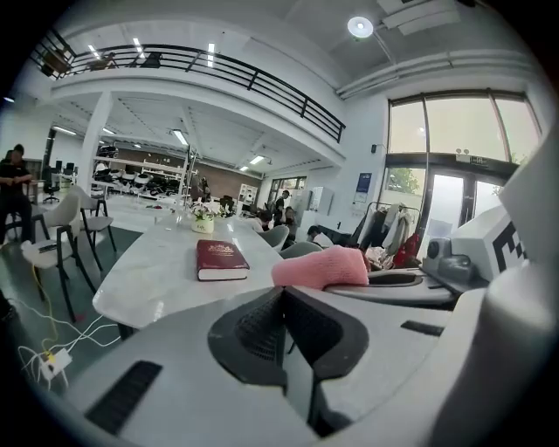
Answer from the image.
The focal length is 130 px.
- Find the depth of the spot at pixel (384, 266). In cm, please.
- 226.7 centimeters.
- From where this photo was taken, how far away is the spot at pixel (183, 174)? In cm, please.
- 185.3 centimeters.
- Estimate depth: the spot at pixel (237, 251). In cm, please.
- 50.5 centimeters.
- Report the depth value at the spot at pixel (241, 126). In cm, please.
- 280.7 centimeters.
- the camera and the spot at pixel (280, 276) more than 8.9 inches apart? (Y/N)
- N.
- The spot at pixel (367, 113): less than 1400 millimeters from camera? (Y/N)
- N.
